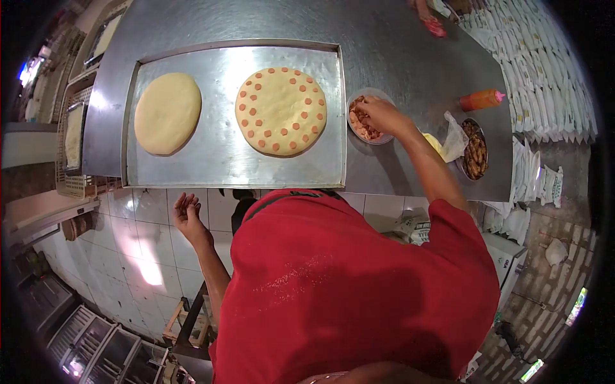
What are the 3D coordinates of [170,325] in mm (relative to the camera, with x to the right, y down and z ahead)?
(-1086, 1140, 1046)

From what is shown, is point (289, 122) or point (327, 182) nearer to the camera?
point (289, 122)

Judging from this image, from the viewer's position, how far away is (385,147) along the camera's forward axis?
0.554 m

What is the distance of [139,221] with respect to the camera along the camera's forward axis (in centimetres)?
125.4

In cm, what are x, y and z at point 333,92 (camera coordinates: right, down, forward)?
(9.0, -27.7, 52.5)

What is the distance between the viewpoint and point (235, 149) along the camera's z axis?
1.677 feet

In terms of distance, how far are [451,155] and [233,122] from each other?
694 millimetres

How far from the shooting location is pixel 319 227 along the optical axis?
0.278m

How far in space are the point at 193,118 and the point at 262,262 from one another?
42.5 centimetres

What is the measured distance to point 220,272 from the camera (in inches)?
16.40

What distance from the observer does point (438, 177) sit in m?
0.345

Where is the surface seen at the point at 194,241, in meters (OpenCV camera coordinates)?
(-0.252, 0.128, 0.402)

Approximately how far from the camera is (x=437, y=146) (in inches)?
22.06

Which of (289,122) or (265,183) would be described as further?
(265,183)

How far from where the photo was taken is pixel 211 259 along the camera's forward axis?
1.329ft

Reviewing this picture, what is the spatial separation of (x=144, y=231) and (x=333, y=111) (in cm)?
174.4

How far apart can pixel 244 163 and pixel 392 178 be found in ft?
1.457

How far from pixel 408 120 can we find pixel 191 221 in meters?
0.563

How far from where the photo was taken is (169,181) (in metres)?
0.475

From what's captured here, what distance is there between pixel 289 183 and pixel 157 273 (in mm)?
1784
